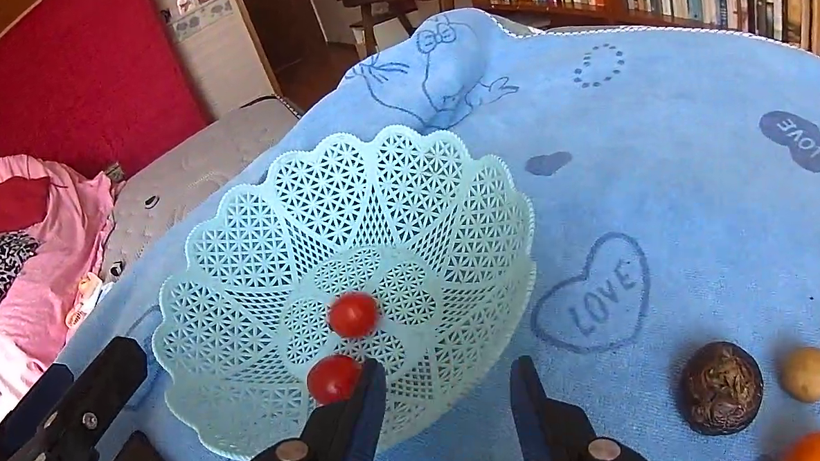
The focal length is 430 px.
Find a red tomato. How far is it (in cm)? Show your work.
Location: (353, 315)
Edge pixels: (328, 314), (378, 314)
Size in pixels = 378 - 328 = 50 px
True size ~ 2.8 cm
Depth = focal length * true size / size in pixels = 430 * 2.8 / 50 = 24.1 cm
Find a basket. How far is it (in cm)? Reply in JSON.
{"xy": [407, 221], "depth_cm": 27.5}
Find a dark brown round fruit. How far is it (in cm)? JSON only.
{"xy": [722, 380], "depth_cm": 14.2}
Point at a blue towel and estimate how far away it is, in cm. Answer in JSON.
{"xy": [746, 190], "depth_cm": 22.8}
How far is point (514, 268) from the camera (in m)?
0.19
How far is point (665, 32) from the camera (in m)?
0.36
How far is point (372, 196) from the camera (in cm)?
28.3
